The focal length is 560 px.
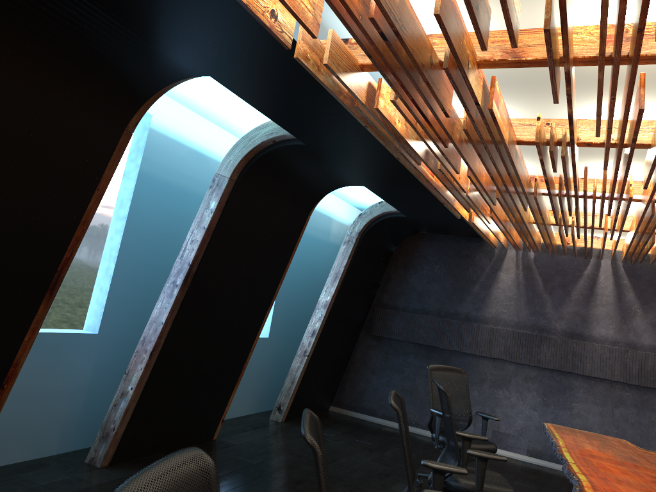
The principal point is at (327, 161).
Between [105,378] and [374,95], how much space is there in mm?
4010

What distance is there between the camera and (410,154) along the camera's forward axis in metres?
4.39

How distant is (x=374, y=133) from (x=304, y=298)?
229 inches

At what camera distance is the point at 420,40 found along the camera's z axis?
2818 millimetres

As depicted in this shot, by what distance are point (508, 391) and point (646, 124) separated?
222 inches

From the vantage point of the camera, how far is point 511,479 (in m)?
6.77

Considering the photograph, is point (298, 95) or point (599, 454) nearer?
point (298, 95)

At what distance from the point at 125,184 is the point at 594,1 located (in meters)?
4.58

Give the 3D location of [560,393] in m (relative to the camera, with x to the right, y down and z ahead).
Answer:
(3.29, 3.27, 7.93)

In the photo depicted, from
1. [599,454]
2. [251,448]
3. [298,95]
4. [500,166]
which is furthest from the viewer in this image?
[251,448]

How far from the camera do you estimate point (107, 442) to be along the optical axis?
490 cm

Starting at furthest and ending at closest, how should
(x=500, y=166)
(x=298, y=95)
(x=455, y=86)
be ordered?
(x=500, y=166), (x=298, y=95), (x=455, y=86)

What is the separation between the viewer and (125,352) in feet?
18.7

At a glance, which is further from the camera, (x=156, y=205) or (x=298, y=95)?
(x=156, y=205)

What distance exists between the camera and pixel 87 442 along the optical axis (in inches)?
210

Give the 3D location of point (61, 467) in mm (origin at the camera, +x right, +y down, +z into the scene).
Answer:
(-2244, 2576, 4736)

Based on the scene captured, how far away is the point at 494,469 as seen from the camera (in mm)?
7129

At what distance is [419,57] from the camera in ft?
9.22

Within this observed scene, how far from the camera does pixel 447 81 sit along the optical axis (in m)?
3.35

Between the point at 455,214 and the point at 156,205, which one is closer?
the point at 156,205

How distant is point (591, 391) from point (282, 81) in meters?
6.80

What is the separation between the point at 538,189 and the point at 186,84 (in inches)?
140

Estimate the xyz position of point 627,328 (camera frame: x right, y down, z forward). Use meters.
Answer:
(4.17, 2.33, 7.83)
